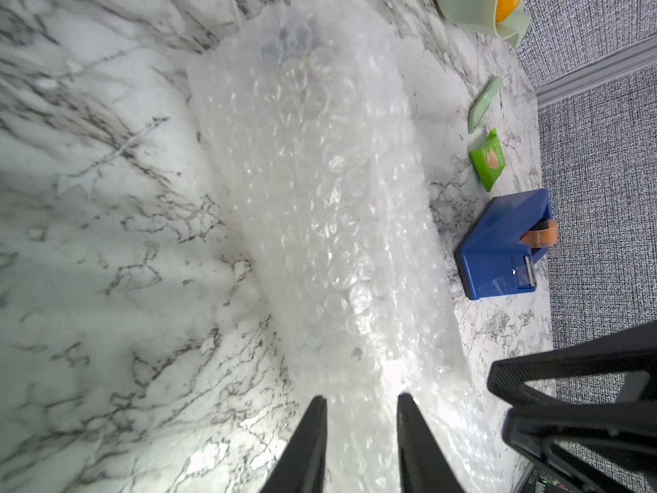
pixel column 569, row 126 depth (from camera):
0.605 meters
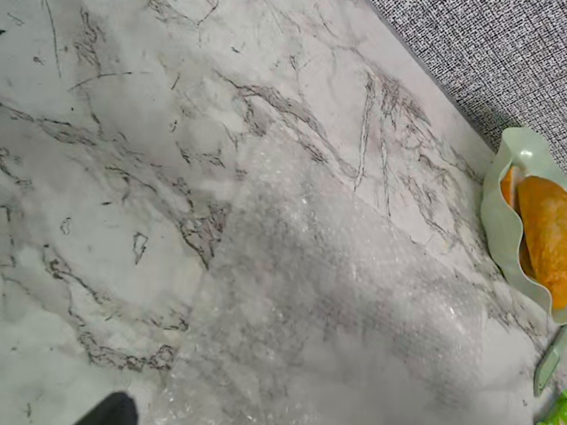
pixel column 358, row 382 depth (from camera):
0.365 meters
